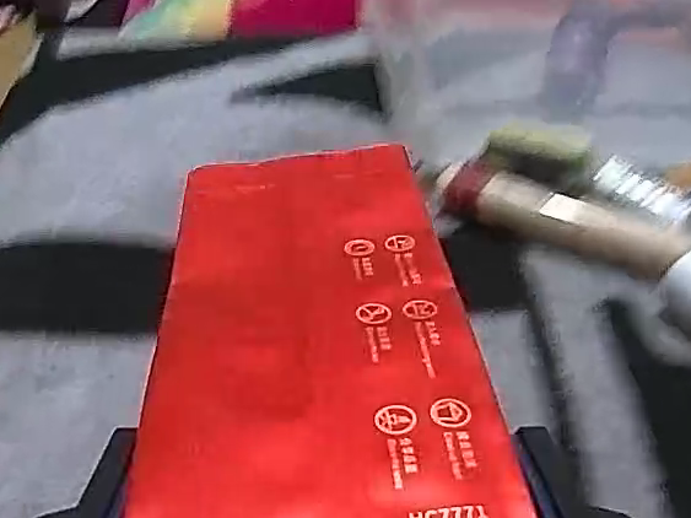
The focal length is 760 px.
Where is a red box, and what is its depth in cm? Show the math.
Pixel: (329, 397)
Endpoints: (131, 456), (510, 433)
Size in the image = √((510 − 131)² + (456 − 433)²) = 380 px
Actual size ≈ 5.4 cm
Distance from the camera = focal length × actual size / size in the image = 760 × 5.4 / 380 = 10.8 cm
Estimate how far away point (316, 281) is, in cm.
13.9
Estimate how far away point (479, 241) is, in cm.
23.0
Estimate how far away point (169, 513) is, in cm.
9.3
